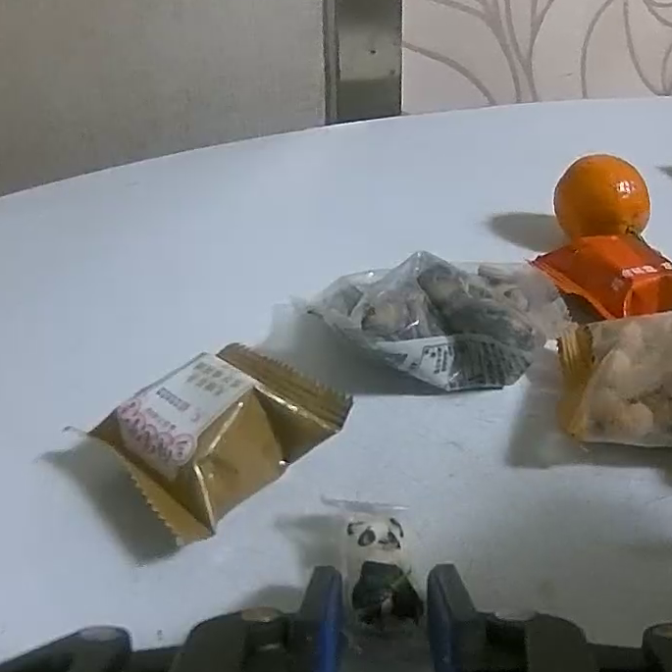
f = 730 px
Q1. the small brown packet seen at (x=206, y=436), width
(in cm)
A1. 4.1

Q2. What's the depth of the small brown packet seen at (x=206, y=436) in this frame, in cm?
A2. 18.2

